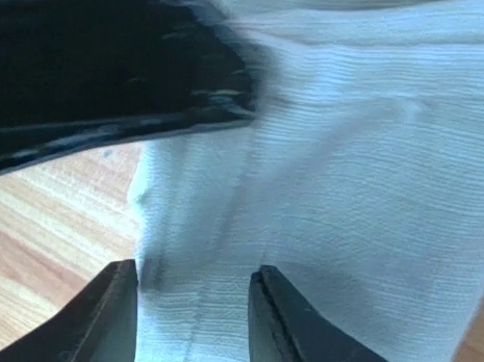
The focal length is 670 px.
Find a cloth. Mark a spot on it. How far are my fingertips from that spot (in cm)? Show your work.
Where the fingertips would meet: pixel (188, 282), depth ≈ 14.9 cm
Cloth: pixel (363, 192), depth ≈ 14.0 cm
Forward = object depth - fingertip depth = 14.0 - 14.9 = -0.9 cm
Right of the fingertips ≈ 3.6 cm
Down from the fingertips ≈ -2.0 cm
Total distance = sqrt(forward^2 + right^2 + down^2) = sqrt((-0.9)^2 + 3.6^2 + (-2.0)^2) = 4.2 cm
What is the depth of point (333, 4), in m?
0.142
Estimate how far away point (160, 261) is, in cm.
15.4
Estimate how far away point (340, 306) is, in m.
0.146
